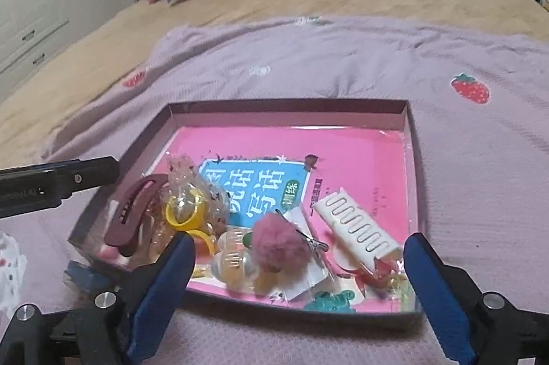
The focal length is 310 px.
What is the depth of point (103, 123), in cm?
41.2
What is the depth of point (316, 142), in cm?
33.9
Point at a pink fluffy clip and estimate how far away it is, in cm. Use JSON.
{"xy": [280, 246], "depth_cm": 19.7}
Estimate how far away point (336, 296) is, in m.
0.210
